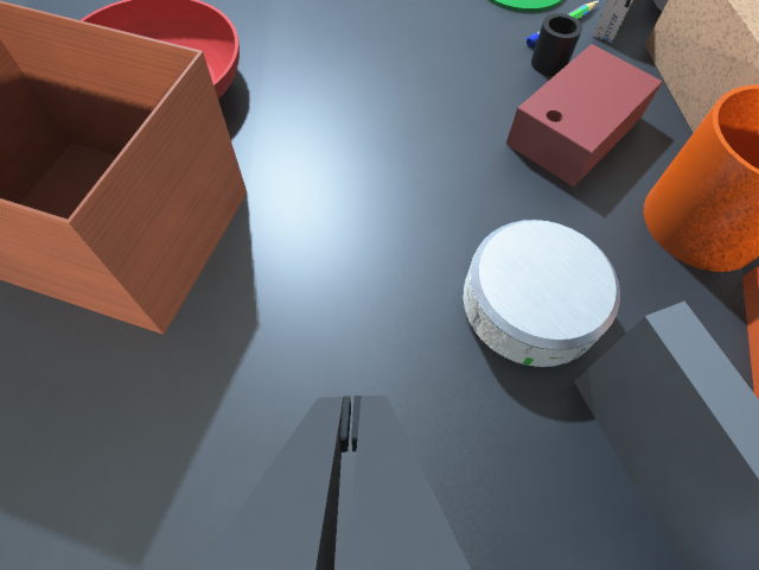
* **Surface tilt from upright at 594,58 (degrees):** 90°
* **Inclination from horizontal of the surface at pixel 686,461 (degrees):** 90°
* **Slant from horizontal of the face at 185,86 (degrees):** 89°
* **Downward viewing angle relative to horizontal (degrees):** 61°
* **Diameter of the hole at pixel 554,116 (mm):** 11 millimetres
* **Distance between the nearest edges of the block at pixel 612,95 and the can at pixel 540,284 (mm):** 63 millimetres
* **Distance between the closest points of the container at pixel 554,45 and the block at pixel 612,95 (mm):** 13 millimetres
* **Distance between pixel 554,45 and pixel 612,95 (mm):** 71 millimetres
